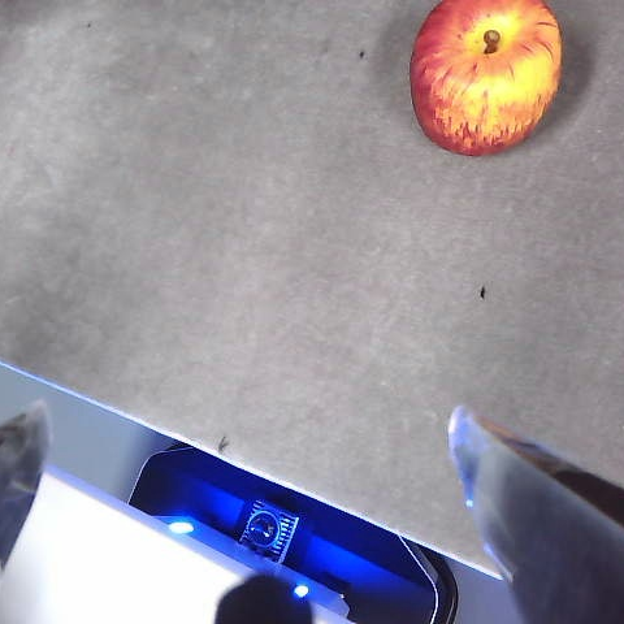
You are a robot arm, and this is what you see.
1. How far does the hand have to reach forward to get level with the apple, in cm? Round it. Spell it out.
Eighteen centimetres
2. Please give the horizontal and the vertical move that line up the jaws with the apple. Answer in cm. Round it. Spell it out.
Eleven centimetres to the right; eight centimetres up
